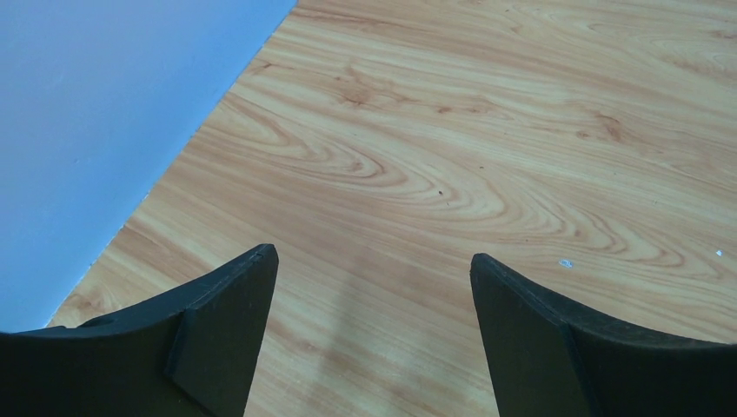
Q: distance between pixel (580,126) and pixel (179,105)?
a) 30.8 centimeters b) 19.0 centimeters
a) 30.8 centimeters
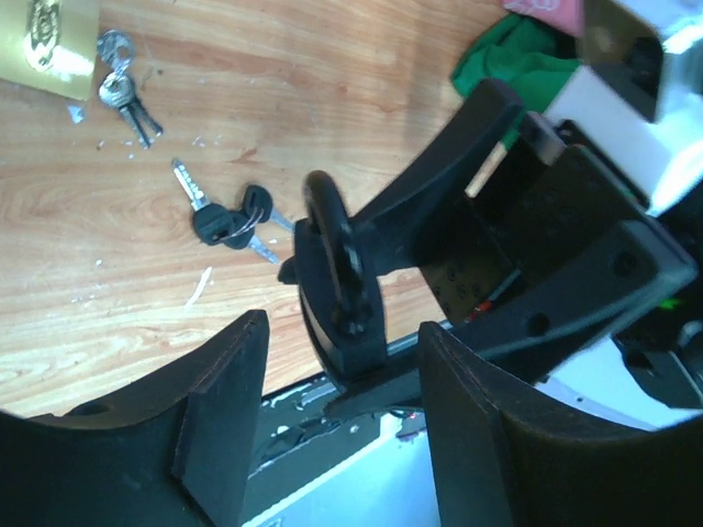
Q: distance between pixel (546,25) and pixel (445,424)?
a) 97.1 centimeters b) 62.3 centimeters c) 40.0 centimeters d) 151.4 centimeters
b) 62.3 centimeters
